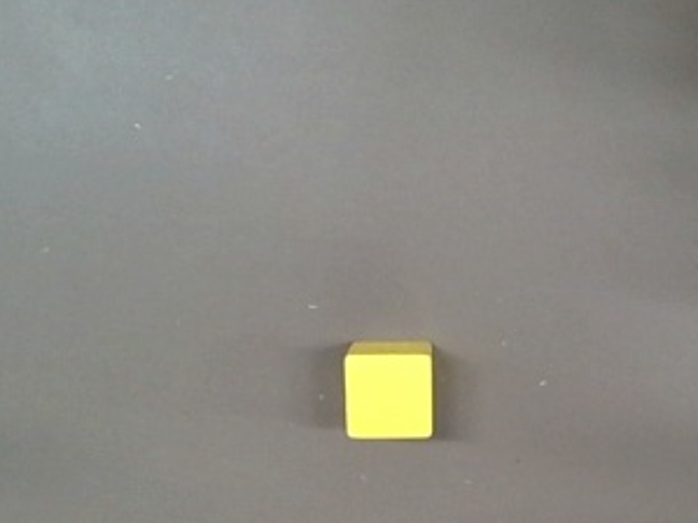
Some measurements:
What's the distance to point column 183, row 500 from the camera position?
Around 58 centimetres.
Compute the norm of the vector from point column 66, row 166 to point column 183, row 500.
Around 22 centimetres.
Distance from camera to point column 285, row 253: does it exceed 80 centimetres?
Nope.
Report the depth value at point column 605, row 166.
Around 54 centimetres.
